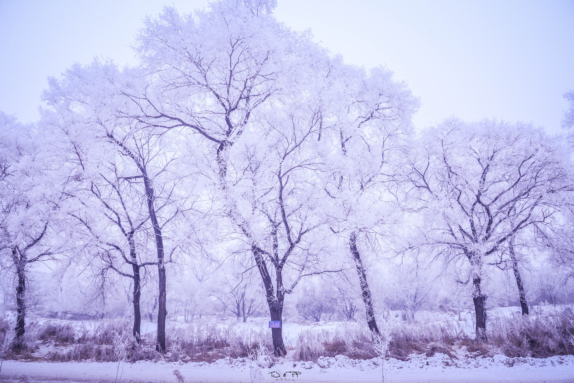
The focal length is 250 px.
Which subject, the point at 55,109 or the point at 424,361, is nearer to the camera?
the point at 424,361

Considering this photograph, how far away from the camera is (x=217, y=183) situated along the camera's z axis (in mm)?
7637

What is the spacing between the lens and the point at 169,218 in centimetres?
1076

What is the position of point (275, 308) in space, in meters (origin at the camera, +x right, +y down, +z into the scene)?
(-0.40, 4.03, 8.81)

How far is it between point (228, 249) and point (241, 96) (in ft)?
18.6

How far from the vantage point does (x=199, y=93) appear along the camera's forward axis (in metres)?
9.77

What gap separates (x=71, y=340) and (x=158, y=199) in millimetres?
7672

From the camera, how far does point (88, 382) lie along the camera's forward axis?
6441mm

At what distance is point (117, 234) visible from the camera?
10328 millimetres

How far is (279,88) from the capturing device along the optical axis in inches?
363

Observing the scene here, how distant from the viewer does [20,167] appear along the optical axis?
995cm

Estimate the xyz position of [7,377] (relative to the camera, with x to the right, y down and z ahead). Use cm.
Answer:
(-736, 489, 671)

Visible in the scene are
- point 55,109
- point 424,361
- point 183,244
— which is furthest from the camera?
point 55,109

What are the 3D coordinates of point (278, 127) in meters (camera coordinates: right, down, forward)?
(-0.30, -2.29, 9.17)

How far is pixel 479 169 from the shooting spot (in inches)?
436

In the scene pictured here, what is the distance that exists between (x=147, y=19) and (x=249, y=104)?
4.00 metres

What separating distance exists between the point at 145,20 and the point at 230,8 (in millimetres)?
2714

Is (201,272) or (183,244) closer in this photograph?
(183,244)

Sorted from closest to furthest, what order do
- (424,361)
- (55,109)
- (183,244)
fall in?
(424,361) < (183,244) < (55,109)

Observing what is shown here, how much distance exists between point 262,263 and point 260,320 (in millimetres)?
27417

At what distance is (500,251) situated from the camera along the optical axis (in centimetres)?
980

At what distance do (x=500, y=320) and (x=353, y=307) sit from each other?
5822 millimetres

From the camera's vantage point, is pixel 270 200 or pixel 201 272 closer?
pixel 270 200
